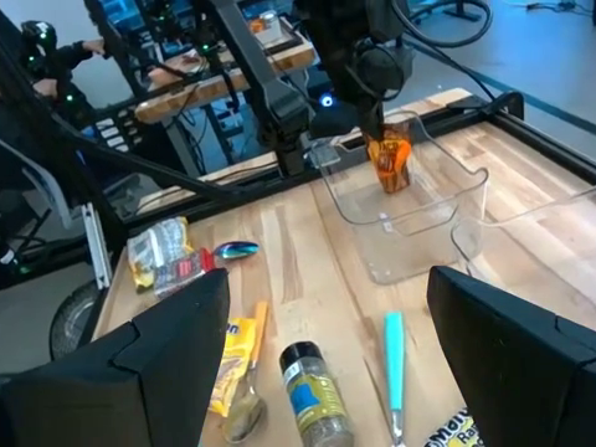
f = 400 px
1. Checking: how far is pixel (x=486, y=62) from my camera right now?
About 322.5 centimeters.
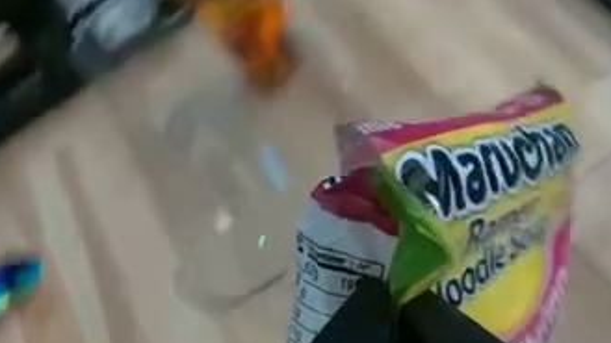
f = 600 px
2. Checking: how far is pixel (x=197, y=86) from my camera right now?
About 52.3 centimeters.
